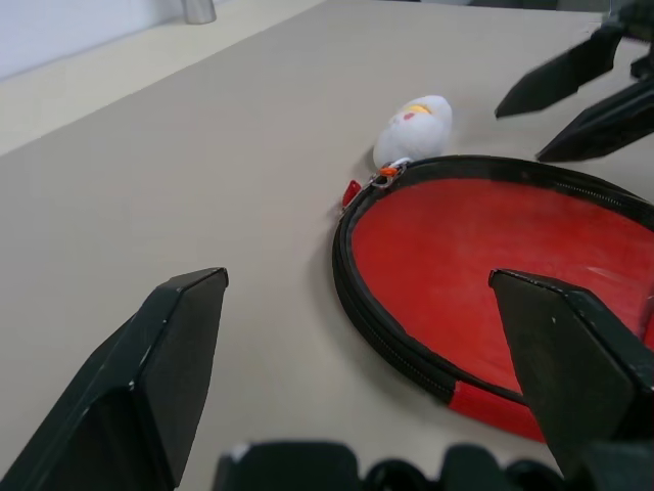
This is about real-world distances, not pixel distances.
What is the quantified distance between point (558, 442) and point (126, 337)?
0.078 meters

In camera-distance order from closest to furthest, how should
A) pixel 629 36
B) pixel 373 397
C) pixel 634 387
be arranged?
pixel 634 387, pixel 373 397, pixel 629 36

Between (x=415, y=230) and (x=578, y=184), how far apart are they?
0.114 m

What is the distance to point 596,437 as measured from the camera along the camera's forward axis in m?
0.064

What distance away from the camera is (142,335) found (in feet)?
0.215

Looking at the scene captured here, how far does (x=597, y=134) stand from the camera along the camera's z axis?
0.682 feet

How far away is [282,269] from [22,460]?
0.576 feet

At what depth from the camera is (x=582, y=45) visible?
24.5 cm

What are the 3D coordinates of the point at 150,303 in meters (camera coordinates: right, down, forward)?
(-0.032, 0.010, 0.073)

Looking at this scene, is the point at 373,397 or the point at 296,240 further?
the point at 296,240

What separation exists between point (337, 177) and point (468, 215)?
0.098 m

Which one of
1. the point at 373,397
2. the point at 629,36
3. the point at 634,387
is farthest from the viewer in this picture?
the point at 629,36

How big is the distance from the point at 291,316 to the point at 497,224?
4.98 inches

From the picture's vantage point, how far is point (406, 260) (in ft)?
0.717

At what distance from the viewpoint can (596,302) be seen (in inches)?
2.82

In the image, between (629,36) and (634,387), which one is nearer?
(634,387)

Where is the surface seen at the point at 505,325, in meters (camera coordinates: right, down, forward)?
(0.043, 0.018, 0.096)

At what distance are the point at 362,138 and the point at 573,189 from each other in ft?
0.532

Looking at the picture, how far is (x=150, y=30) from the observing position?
673mm

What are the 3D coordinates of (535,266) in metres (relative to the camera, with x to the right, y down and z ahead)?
(0.109, 0.009, 0.209)

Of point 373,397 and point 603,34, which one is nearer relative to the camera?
point 373,397

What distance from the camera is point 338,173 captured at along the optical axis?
0.979 feet

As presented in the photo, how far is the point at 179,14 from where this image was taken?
2.342ft
